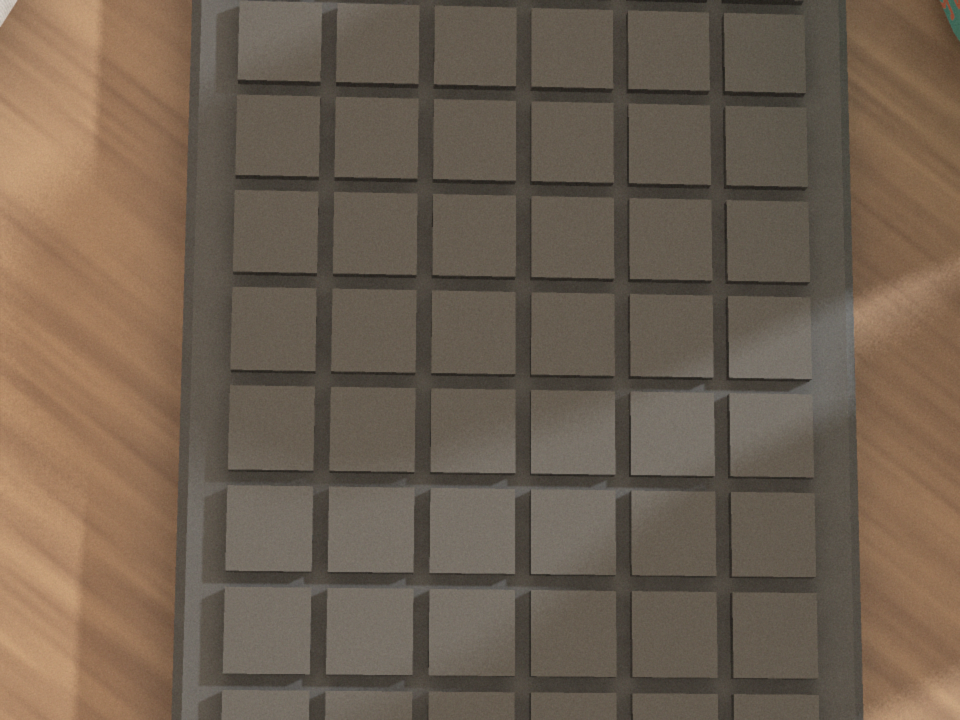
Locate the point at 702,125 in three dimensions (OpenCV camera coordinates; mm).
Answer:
(43, -46, 464)

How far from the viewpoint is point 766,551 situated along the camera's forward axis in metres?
0.45

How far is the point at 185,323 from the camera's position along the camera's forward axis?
45.5 cm

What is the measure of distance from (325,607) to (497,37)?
4.55 inches

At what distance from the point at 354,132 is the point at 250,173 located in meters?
0.02

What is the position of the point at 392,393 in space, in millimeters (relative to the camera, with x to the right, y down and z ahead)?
(-17, 6, 450)

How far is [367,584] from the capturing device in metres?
0.45

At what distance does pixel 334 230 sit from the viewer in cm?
45.6

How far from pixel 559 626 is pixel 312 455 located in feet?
0.18

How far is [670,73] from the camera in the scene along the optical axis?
46.6cm

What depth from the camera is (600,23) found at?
467 mm

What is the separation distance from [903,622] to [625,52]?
12.4cm

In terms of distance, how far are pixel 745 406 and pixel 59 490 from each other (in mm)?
133

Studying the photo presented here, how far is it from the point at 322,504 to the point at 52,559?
54 mm

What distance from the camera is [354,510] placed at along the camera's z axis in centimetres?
44.6

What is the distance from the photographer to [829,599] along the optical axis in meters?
0.45

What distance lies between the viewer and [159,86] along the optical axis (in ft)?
1.56

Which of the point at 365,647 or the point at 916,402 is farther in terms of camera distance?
the point at 916,402

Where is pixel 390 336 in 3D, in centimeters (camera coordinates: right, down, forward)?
(-1.7, -0.4, 45.2)
